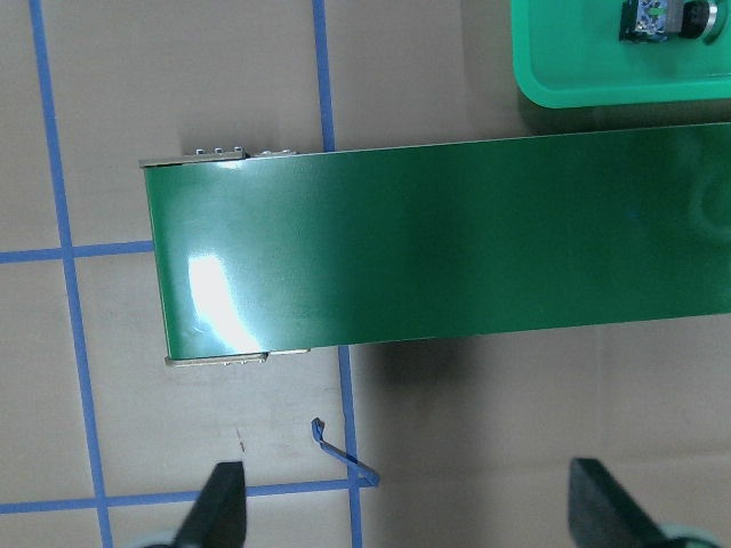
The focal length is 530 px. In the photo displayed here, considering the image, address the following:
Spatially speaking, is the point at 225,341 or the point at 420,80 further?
the point at 420,80

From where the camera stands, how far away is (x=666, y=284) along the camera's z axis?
41.7cm

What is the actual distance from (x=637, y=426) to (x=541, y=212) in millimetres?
252

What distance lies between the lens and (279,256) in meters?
0.406

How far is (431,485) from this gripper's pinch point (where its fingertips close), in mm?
381

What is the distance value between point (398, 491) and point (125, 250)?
33.9cm

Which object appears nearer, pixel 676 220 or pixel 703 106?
pixel 676 220

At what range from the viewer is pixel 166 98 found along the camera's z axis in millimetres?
461

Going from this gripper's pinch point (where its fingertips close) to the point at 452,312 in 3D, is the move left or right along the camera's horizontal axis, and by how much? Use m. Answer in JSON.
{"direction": "right", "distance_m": 0.053}

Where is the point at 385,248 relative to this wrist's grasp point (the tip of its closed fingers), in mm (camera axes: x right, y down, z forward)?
(0, -78, 247)

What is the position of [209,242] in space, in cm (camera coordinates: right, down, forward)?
(-12.3, -2.4, 40.4)

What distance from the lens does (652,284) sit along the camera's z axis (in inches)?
16.39

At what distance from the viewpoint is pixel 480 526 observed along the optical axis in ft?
1.692

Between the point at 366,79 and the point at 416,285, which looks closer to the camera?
the point at 416,285

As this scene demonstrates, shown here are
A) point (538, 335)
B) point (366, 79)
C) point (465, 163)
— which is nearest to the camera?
point (465, 163)

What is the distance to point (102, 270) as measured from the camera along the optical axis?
47.5cm

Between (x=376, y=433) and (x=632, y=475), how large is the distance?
254 mm

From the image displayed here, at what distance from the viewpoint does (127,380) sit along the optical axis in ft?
1.602

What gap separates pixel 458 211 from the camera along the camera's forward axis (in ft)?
1.330

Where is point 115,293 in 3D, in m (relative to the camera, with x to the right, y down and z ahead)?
(-0.230, 0.019, 0.478)

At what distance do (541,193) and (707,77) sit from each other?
0.212m

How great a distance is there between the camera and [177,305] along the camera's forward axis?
40.8cm

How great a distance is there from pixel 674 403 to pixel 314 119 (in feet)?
1.416

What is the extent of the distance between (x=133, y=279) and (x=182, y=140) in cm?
13.2

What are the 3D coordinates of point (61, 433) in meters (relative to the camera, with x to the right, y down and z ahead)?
(-0.289, 0.150, 0.493)

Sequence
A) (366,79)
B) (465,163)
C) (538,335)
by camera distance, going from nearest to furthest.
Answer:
(465,163)
(366,79)
(538,335)

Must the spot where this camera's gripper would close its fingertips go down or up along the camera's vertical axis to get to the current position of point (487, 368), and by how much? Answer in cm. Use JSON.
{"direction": "down", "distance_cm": 3.1}
